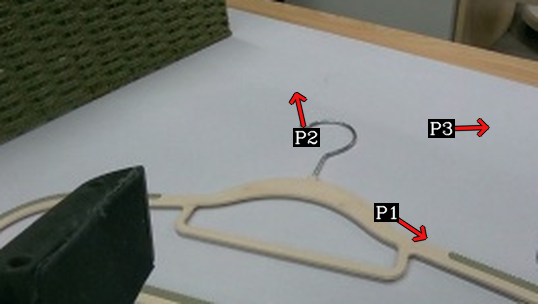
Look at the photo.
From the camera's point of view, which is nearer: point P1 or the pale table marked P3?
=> point P1
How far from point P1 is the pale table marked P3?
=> 13.7 cm
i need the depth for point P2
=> 42.5 cm
